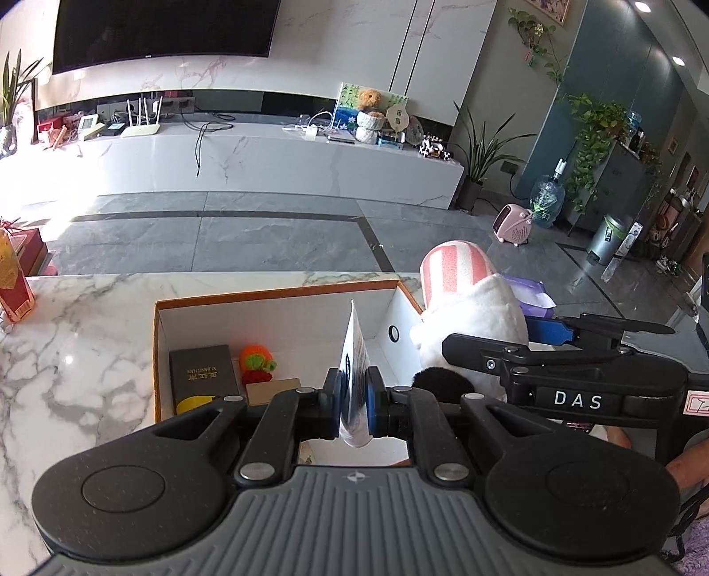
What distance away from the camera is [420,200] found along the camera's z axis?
170.4 cm

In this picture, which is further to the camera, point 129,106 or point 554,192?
point 554,192

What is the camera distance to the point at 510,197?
7.038 feet

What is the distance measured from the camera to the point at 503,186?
207.1cm

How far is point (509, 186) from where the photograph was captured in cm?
208.3

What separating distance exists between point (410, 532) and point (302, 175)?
154.5 centimetres

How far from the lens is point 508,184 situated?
6.801 feet

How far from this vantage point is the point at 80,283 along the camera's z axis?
1.237 feet

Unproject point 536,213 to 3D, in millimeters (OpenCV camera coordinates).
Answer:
(1312, -604, 2078)

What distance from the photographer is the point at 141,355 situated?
335 mm

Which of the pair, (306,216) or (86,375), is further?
(306,216)

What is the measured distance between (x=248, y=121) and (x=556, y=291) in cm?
181.3

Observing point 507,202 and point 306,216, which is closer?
point 306,216

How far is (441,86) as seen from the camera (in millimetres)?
1463

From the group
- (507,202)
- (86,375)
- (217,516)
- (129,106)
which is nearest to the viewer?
(217,516)

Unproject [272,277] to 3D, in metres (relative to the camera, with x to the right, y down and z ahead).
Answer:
(-0.125, -0.030, 0.496)

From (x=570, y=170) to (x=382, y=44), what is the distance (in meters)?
1.67

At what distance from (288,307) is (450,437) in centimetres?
28.3

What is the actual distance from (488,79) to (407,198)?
2.966 feet

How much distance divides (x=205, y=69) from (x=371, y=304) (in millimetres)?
1459

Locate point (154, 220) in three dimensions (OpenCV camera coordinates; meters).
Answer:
(-0.807, -0.311, 1.136)

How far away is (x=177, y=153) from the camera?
1186 millimetres

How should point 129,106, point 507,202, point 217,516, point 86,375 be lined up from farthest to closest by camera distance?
1. point 507,202
2. point 129,106
3. point 86,375
4. point 217,516
